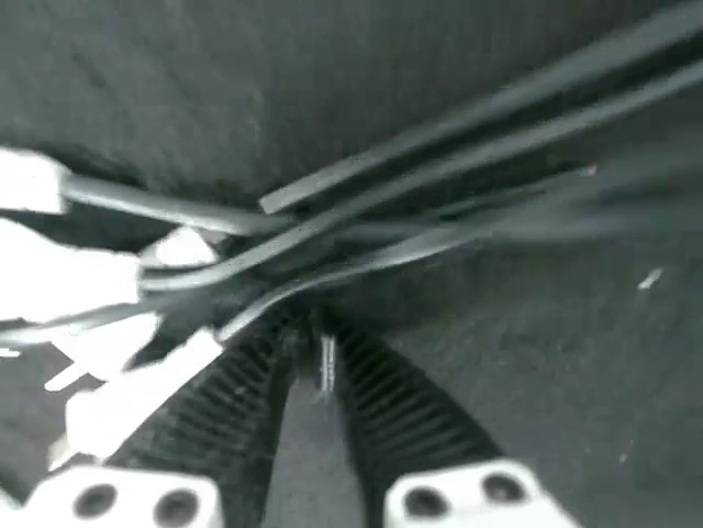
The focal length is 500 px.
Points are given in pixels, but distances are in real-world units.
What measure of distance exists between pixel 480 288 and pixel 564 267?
18 millimetres

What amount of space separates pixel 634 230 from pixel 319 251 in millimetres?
65

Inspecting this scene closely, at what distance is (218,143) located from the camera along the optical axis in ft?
0.311

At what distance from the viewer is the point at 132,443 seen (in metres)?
0.084

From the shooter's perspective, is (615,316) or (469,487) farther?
(615,316)

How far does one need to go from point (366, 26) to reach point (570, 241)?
59 mm

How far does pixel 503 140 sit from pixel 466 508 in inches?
2.46

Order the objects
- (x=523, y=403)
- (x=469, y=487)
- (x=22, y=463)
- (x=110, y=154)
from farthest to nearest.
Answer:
(x=22, y=463)
(x=523, y=403)
(x=110, y=154)
(x=469, y=487)

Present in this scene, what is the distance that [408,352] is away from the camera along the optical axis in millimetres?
122

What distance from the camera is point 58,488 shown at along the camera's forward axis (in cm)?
7.3

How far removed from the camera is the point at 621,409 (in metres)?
0.129

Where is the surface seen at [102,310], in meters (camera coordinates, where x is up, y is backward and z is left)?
(-0.011, -0.105, 0.051)

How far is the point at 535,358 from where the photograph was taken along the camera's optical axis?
0.121 m

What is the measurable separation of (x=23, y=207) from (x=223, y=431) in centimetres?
6.0

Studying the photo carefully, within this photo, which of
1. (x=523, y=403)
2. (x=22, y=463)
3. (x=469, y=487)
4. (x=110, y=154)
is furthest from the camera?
(x=22, y=463)

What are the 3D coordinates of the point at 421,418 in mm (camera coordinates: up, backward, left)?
(-30, -93, -14)

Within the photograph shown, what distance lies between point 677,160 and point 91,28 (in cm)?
10.8

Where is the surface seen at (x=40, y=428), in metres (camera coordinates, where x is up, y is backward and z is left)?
(-0.048, -0.141, 0.086)

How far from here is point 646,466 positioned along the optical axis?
14.2cm

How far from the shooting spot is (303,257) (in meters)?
0.107

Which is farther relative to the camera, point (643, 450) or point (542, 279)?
point (643, 450)

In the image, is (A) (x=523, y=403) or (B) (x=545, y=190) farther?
(A) (x=523, y=403)

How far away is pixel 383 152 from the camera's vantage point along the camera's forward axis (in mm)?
95
